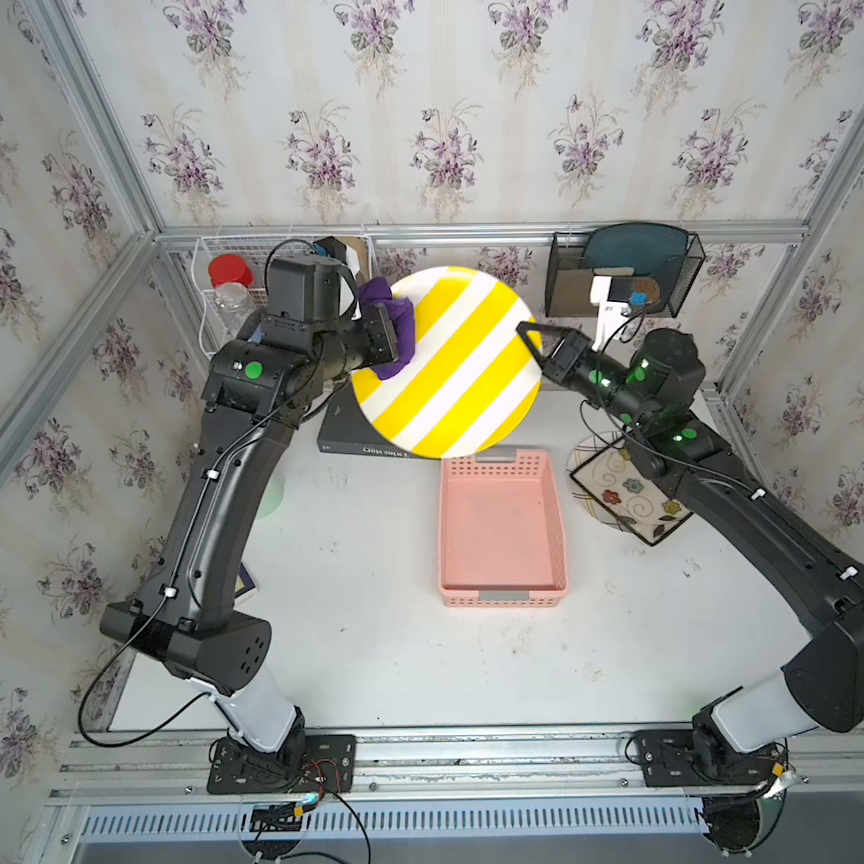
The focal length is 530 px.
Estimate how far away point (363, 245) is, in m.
0.942
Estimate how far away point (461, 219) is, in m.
0.977
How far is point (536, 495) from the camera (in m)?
1.037
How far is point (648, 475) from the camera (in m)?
0.574
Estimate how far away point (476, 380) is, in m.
0.684
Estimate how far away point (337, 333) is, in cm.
54.9
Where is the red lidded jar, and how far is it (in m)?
(222, 268), 0.928 m
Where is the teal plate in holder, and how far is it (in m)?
(648, 251), 0.939 m
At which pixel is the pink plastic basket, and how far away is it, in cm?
(492, 500), 103.8 cm
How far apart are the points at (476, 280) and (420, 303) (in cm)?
8.0
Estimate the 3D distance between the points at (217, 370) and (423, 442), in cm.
29.0
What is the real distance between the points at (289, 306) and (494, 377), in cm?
29.2
